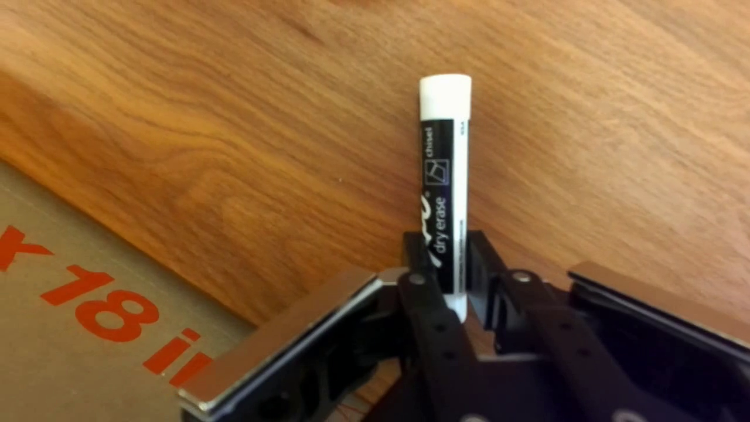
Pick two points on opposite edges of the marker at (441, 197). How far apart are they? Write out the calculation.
Physical size ≈ 1.7 cm
Edges: (421, 197), (467, 198)
Size in pixels = sqrt((467 - 421)^2 + (198 - 197)^2) = 46 px
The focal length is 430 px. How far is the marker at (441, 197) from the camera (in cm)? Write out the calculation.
Depth = focal length * physical size / size in pixels = 430 * 1.7 / 46 = 15.9 cm
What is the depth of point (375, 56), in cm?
17.4
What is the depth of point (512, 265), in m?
0.18
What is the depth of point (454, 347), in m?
0.09
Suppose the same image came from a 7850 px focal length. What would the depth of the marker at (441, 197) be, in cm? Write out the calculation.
Depth = focal length * physical size / size in pixels = 7850 * 1.7 / 46 = 290.1 cm
